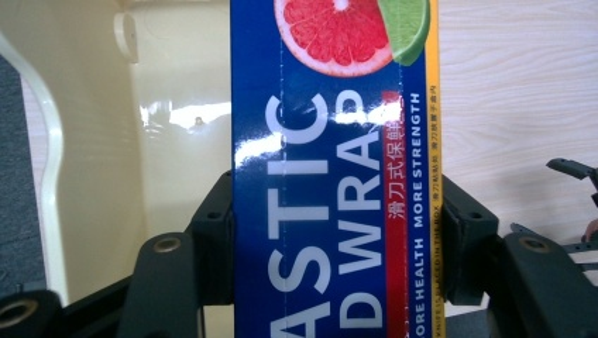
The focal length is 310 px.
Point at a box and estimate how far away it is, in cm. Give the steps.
Location: (337, 193)
Edge pixels: (234, 169), (438, 166)
Size in the image = √((438 − 234)² + (169 − 166)²) = 204 px
Real size ≈ 5.3 cm
Distance = focal length × real size ÷ size in the image = 310 × 5.3 ÷ 204 = 8.1 cm
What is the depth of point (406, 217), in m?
0.078
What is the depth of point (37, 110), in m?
0.338
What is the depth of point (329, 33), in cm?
7.9
